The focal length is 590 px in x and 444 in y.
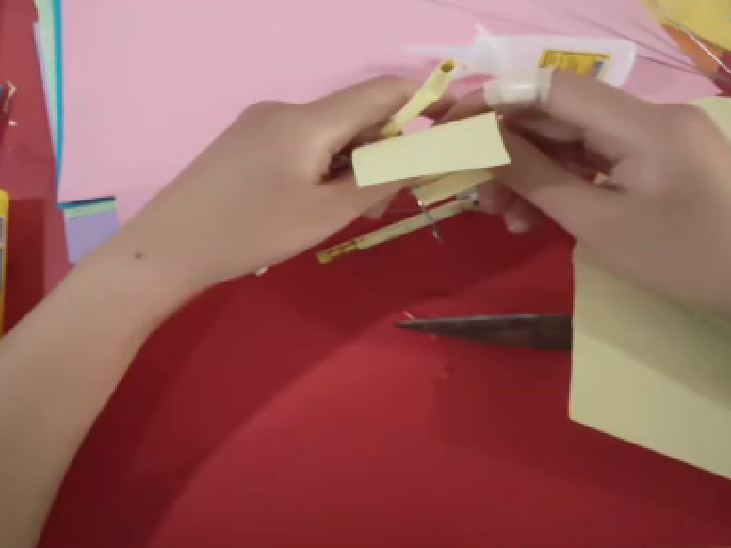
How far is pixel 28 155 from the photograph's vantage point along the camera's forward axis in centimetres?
29.1

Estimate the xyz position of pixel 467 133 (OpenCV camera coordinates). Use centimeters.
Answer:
(3.1, -5.8, 18.0)

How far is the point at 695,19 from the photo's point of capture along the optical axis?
0.29 meters

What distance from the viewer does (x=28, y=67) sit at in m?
0.31

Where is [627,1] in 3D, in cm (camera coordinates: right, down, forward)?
(13.9, -19.2, 29.8)

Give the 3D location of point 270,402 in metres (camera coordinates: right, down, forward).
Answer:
(-0.039, 0.066, 0.249)

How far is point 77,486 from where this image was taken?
250 millimetres

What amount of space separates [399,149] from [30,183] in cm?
21.1

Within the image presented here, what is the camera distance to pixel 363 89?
192 millimetres

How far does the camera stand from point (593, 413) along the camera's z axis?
0.22 m

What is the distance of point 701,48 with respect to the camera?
0.29m

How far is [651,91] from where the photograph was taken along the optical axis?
284 mm

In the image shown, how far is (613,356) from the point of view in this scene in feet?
0.74
